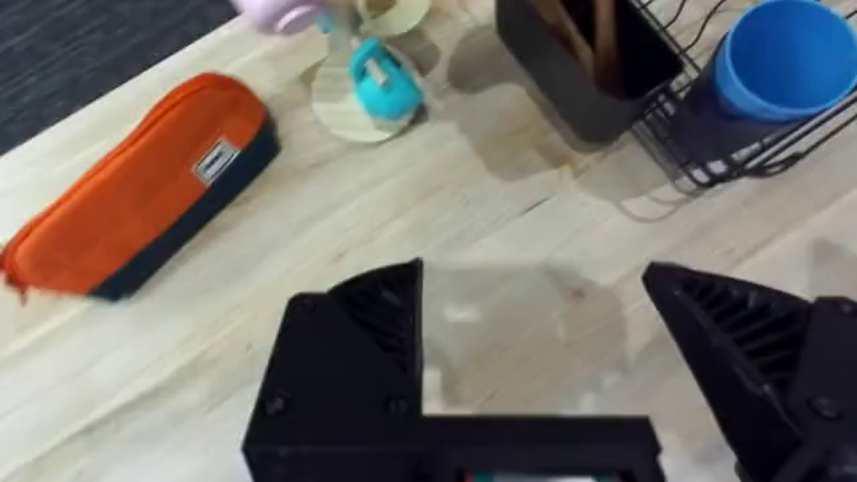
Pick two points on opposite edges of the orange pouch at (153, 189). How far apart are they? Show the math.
Real size ≈ 22.6 cm
Edges: (44, 290), (256, 95)
Apparent size = √((256 − 44)² + (290 − 95)²) = 288 px
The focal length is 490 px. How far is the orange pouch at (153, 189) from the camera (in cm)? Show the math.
Depth = focal length × real size ÷ apparent size = 490 × 22.6 ÷ 288 = 38.5 cm
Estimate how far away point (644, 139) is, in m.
0.436
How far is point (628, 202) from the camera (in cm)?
42.6
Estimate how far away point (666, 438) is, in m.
0.388
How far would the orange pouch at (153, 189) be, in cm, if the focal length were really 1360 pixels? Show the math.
Depth = focal length × real size ÷ apparent size = 1360 × 22.6 ÷ 288 = 106.7 cm
